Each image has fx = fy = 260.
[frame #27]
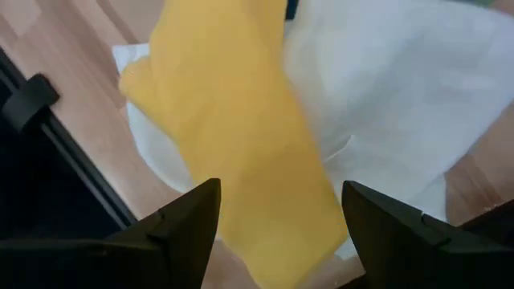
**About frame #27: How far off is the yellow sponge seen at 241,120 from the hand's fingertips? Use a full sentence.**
The gap between the jaw tips and the yellow sponge seen at 241,120 is about 46 mm.

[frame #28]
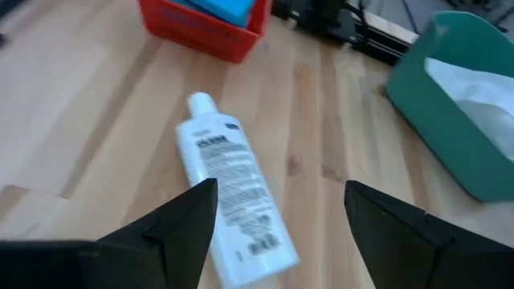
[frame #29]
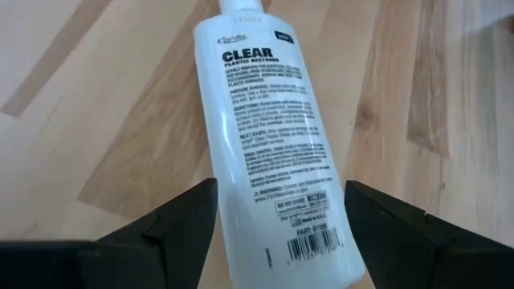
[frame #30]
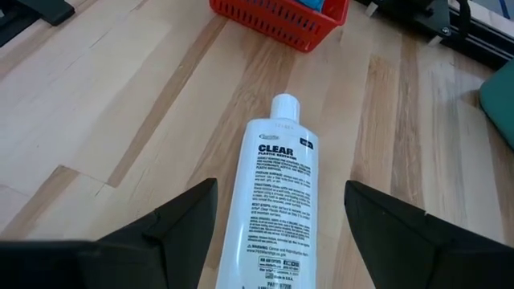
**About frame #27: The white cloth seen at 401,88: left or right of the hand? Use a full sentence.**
The side of the gripper that the white cloth seen at 401,88 is on is the right.

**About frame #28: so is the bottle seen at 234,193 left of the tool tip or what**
Yes.

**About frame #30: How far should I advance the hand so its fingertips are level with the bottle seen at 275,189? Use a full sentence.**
Only counting the approach direction, the bottle seen at 275,189 is forward of the fingertip plane by 69 mm.

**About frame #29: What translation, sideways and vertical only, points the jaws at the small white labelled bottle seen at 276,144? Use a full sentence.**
In its own frame, the gripper should go toward the small white labelled bottle seen at 276,144 by 1 mm to the left and 12 mm up.

